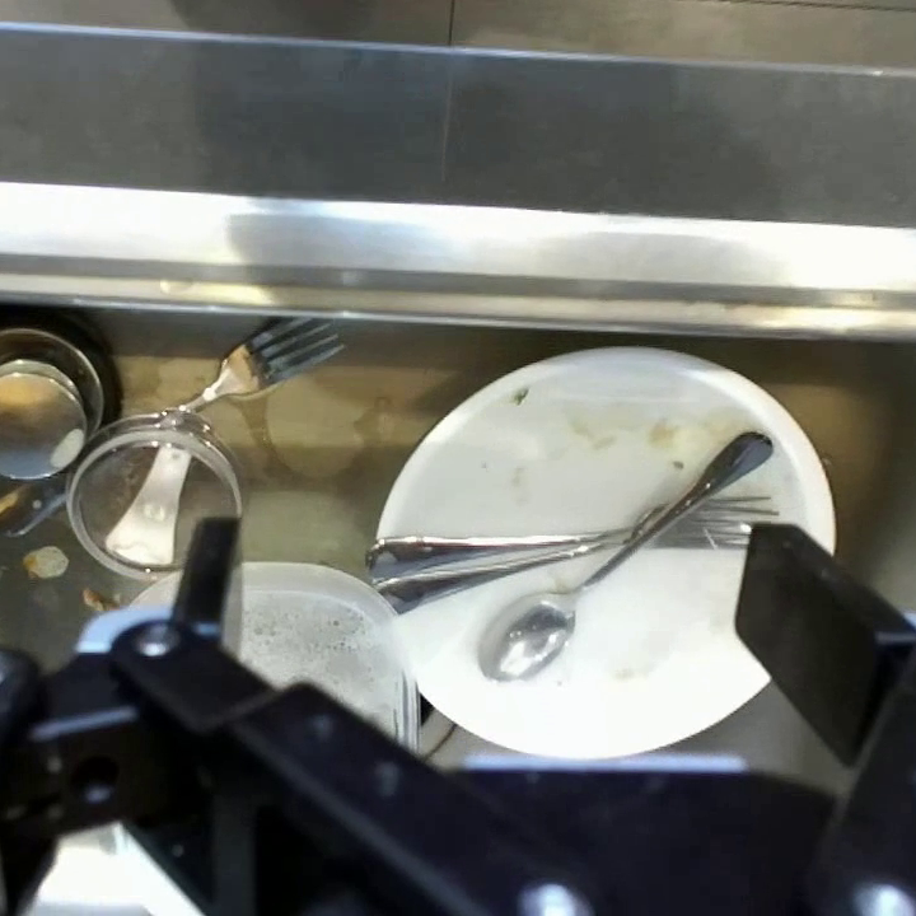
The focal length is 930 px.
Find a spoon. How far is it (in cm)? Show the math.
Position in the image: (529, 631)
Edge pixels: (485, 674), (744, 432)
Apparent size = sqrt((744 - 485)**2 + (674 - 432)**2) = 354 px
Real size ~ 17.2 cm
Depth = focal length * real size / apparent size = 930 * 17.2 / 354 = 45.2 cm
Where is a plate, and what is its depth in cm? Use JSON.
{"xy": [585, 437], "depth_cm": 44.6}
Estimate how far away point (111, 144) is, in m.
0.289
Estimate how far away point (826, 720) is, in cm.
13.5
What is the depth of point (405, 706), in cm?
45.4
